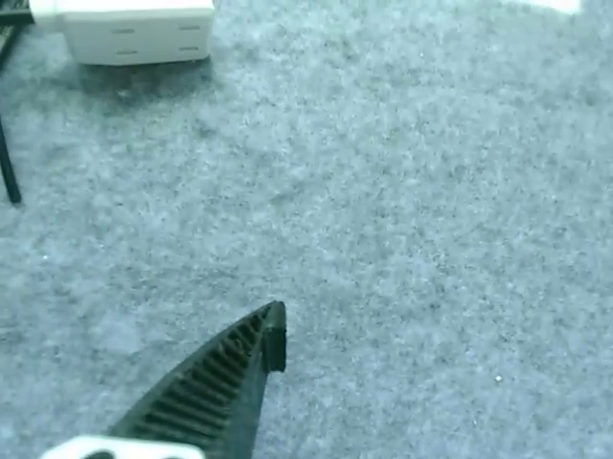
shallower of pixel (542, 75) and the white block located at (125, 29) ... the white block located at (125, 29)
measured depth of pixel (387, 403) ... 14.8 centimeters
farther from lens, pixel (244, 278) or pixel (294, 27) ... pixel (294, 27)
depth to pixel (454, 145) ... 17.6 centimeters
